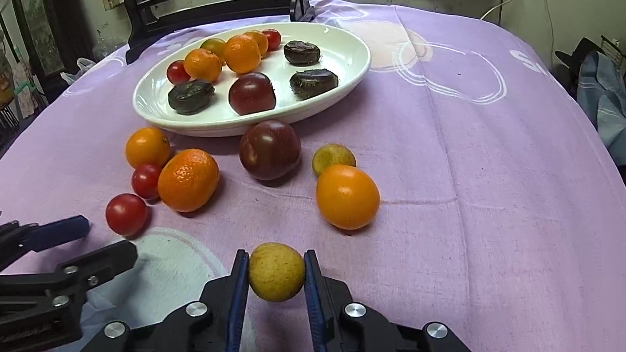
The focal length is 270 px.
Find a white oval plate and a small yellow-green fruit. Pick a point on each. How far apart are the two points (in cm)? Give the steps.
White oval plate: pixel (346, 41), depth ≈ 28.0 cm
Small yellow-green fruit: pixel (275, 272), depth ≈ 10.6 cm
Offset across the image ≈ 22.2 cm
Depth offset = 28.0 - 10.6 = 17.4 cm
Total distance = sqrt(offset across the image^2 + depth offset^2) = sqrt(22.2^2 + 17.4^2) = 28.2 cm
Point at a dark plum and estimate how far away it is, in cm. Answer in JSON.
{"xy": [270, 149], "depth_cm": 16.8}
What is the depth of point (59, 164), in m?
0.26
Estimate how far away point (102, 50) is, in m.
1.17
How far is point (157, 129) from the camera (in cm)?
20.5
